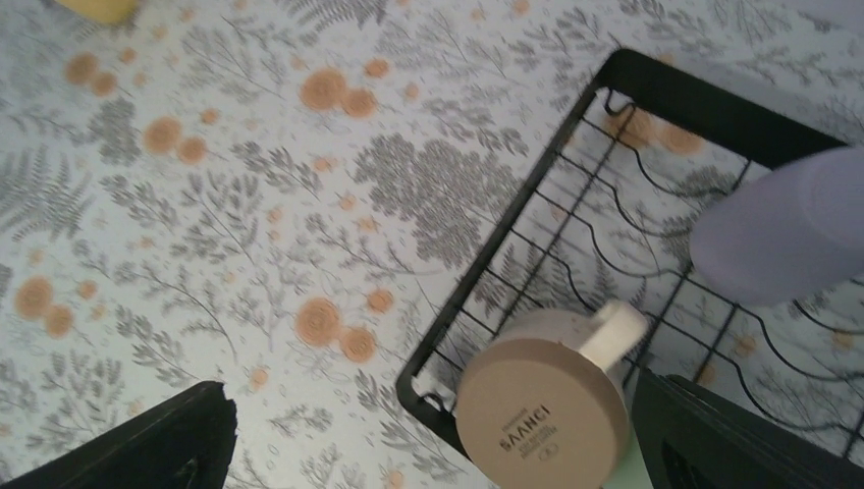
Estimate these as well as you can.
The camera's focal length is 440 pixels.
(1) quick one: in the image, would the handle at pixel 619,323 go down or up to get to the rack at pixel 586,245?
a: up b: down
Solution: a
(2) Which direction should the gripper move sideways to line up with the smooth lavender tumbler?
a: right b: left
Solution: a
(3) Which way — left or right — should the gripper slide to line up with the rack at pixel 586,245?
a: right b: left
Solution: a
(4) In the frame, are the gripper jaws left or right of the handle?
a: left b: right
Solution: a
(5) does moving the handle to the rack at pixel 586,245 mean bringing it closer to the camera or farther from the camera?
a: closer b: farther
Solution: b
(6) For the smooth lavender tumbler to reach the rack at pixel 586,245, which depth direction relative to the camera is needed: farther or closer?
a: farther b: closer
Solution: a
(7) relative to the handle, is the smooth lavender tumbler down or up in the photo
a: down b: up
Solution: b
